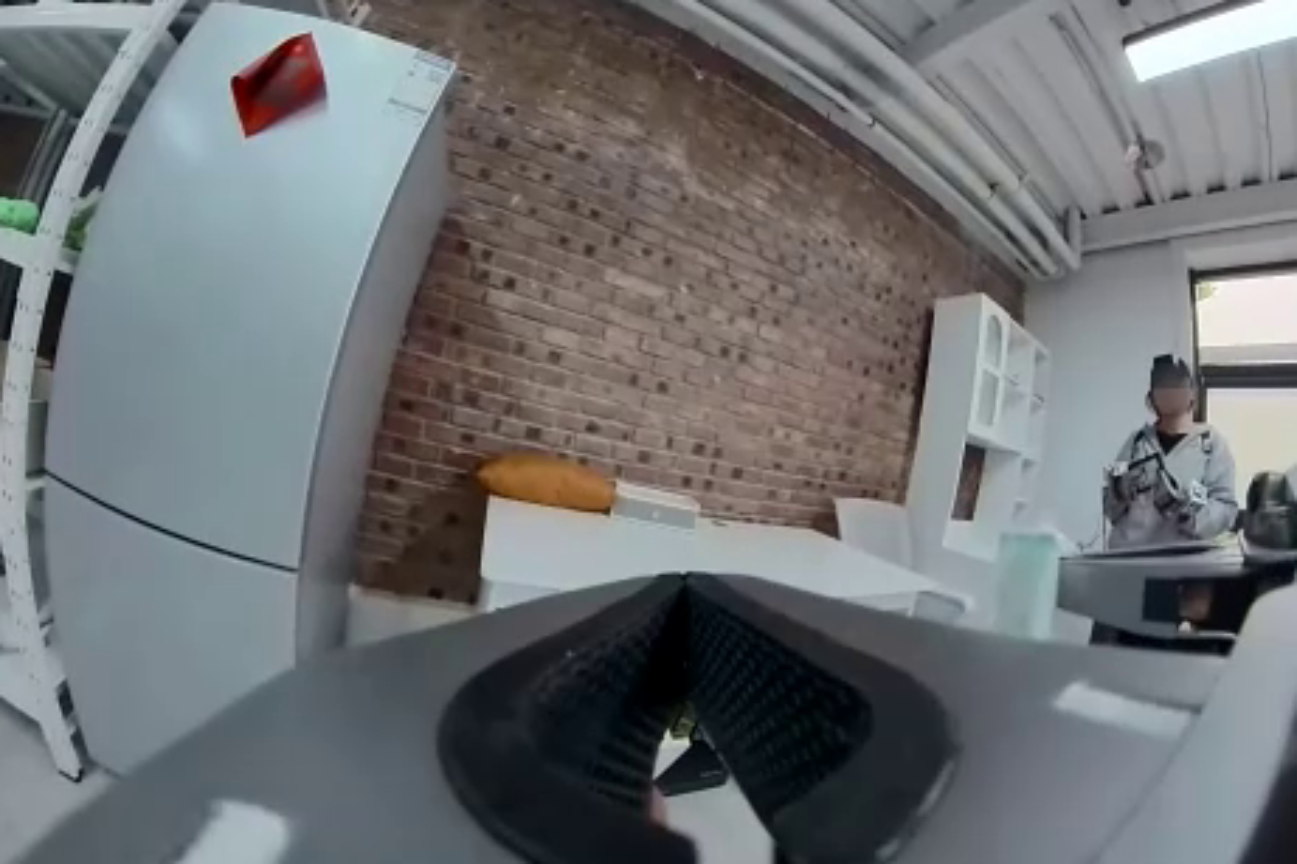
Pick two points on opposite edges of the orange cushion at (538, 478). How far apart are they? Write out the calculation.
Real size ≈ 35.4 cm
Endpoints: (479, 467), (612, 492)
Size in the image = √((612 − 479)² + (492 − 467)²) = 135 px
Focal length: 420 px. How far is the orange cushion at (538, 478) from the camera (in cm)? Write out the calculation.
Distance from the camera = focal length × real size / size in the image = 420 × 35.4 / 135 = 110.1 cm
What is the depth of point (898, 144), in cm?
182.2
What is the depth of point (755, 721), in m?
0.077
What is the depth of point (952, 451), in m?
1.756
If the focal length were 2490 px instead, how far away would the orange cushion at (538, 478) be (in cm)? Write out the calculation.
Distance from the camera = focal length × real size / size in the image = 2490 × 35.4 / 135 = 652.9 cm
